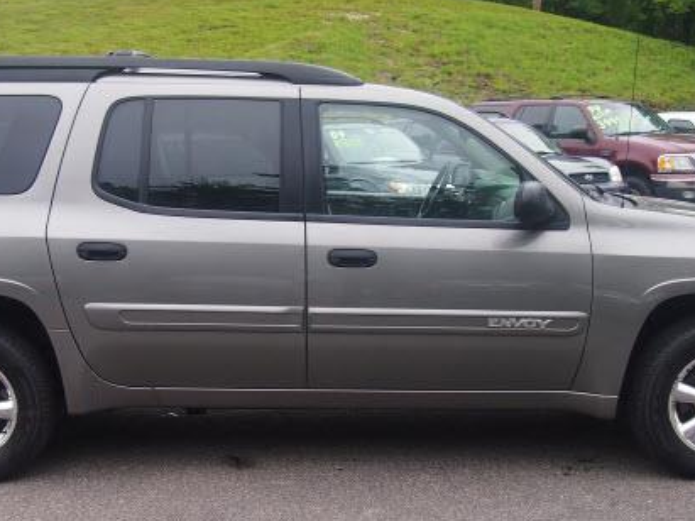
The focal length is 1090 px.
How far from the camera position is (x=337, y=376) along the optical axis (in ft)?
16.4

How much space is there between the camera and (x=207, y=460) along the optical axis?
213 inches

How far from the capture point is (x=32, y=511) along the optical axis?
15.4ft

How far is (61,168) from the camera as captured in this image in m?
4.97

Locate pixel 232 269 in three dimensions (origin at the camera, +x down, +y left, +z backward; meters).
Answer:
(0.04, 0.51, -4.88)

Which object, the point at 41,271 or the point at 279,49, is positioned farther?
the point at 279,49

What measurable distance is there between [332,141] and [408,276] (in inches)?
29.2

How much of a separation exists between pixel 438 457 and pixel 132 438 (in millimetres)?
1643

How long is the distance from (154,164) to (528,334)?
187cm

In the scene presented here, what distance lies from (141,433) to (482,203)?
7.45ft

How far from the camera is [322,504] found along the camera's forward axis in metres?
4.77

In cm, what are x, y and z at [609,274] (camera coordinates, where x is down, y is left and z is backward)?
(7, -118, -496)

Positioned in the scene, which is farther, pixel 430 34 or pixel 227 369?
pixel 430 34

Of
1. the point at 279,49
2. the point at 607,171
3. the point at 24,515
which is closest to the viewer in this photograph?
the point at 24,515

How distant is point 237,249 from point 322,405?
839 mm

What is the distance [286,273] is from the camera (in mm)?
4898

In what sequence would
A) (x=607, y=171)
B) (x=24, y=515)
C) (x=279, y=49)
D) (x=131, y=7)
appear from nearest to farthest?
(x=24, y=515) < (x=607, y=171) < (x=279, y=49) < (x=131, y=7)

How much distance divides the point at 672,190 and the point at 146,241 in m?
10.9

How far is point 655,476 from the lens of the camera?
5.21 metres

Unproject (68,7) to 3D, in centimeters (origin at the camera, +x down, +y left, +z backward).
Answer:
(-864, 955, -3750)

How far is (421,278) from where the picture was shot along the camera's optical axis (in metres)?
4.91

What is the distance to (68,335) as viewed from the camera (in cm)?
491

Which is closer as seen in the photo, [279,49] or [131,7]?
[279,49]
